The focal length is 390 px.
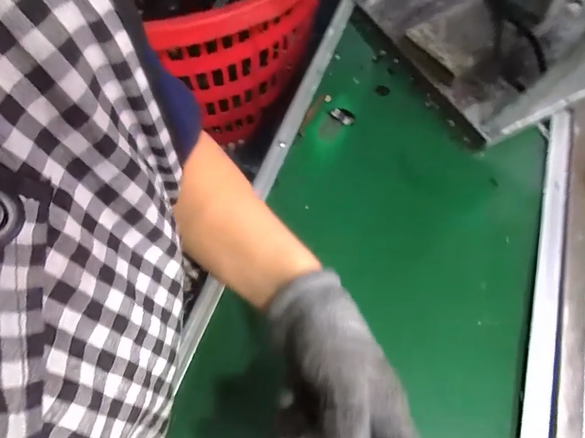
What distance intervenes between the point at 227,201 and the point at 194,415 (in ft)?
0.556

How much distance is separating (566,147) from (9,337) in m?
0.458

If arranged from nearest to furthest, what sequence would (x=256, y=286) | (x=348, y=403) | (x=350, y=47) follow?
(x=348, y=403) < (x=256, y=286) < (x=350, y=47)

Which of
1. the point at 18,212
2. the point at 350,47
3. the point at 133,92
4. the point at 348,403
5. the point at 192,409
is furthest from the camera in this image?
the point at 350,47

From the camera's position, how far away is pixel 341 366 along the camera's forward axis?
20.4 cm

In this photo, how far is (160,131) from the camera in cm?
19.0

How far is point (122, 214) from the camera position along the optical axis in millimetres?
182

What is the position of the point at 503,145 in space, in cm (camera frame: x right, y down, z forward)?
(21.2, -7.4, 39.4)

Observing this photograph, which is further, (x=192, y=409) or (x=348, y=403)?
(x=192, y=409)

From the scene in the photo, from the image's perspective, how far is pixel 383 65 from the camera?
462 mm

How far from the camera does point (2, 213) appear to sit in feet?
0.434

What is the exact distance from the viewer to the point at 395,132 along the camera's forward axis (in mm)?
426

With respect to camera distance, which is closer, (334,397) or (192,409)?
(334,397)

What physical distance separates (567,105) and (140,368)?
44.6cm

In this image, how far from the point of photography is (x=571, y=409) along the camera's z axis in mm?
279

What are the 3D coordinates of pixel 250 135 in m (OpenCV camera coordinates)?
(-0.074, -0.149, 0.699)

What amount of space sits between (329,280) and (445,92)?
27.1 cm

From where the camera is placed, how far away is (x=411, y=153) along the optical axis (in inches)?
16.58

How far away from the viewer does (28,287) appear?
0.139 meters

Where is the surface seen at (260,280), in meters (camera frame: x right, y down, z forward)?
(-0.022, 0.042, 0.266)

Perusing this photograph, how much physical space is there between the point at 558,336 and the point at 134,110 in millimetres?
333

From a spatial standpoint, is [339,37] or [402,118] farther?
[339,37]
